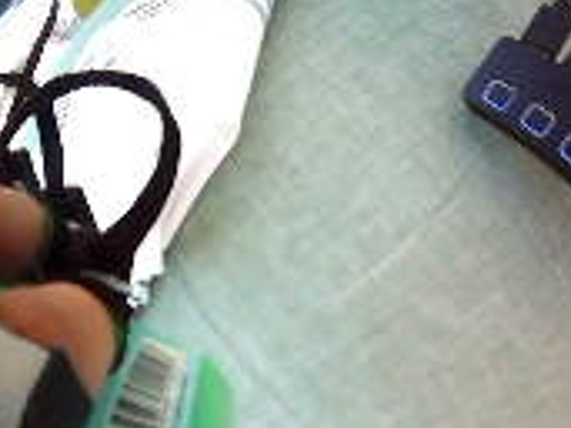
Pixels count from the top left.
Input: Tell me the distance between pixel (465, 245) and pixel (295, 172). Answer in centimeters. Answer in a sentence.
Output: The distance separating pixel (465, 245) and pixel (295, 172) is roughly 8.4 cm.
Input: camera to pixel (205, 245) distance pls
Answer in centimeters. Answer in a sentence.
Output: Pixel (205, 245) has a depth from the camera of 14.5 cm.
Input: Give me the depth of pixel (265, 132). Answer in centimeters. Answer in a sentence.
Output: Along the camera's viewing axis, pixel (265, 132) is 14.2 cm out.
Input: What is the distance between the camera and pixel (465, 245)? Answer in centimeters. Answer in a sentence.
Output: From the viewpoint of this photo, pixel (465, 245) is 9.9 cm away.
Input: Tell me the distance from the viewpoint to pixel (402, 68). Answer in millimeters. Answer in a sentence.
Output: From the lens, pixel (402, 68) is about 122 mm away.
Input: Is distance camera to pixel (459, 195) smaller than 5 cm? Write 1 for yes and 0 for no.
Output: 0
